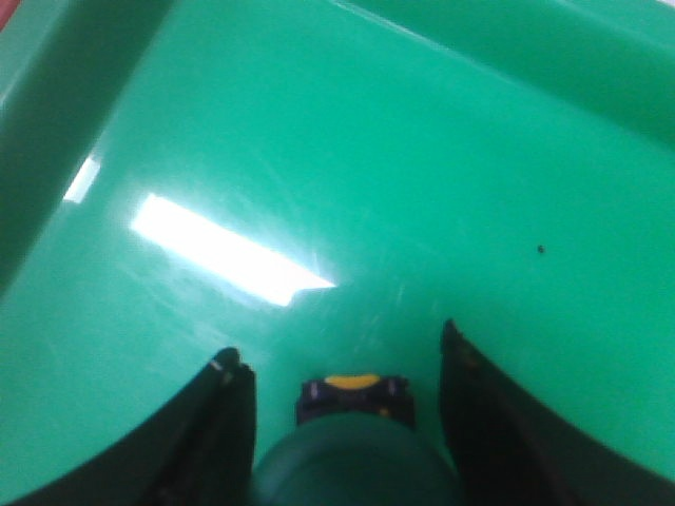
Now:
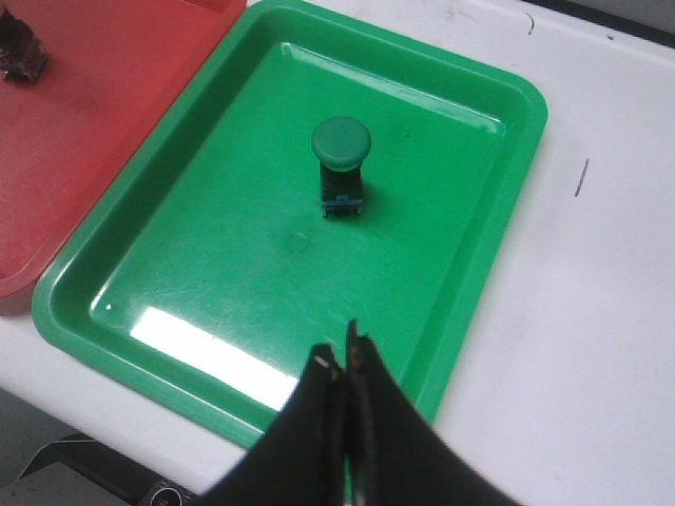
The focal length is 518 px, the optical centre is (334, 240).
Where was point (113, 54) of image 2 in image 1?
out of view
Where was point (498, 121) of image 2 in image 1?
out of view
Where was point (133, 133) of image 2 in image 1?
out of view
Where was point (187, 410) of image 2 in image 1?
out of view
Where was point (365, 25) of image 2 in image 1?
out of view
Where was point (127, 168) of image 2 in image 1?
out of view
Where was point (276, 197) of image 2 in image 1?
hidden
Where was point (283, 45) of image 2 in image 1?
out of view
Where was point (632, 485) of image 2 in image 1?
out of view
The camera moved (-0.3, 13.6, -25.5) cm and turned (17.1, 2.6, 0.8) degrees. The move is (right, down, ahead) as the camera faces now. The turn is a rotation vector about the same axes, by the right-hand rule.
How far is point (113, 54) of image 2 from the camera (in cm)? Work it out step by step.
Match in image 1: out of view, so can't triangulate
Depth: about 45.2 cm
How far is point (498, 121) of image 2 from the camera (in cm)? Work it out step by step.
Match in image 1: out of view, so can't triangulate
Depth: about 42.3 cm
